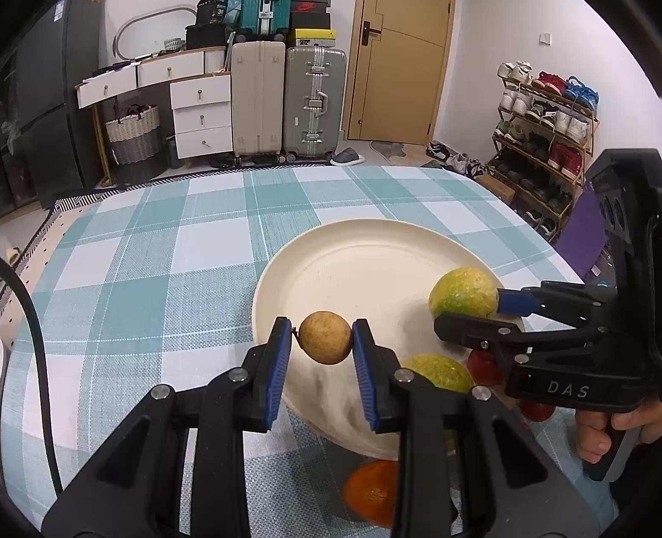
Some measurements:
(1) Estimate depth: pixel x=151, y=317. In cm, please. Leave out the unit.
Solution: 16.2
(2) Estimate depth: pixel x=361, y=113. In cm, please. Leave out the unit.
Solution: 187.5
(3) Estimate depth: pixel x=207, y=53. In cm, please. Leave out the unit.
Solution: 90.5
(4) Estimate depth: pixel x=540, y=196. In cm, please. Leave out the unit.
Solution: 111.4
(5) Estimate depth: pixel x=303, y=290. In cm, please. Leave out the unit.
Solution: 19.1
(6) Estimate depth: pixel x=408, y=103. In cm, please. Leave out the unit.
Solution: 189.4
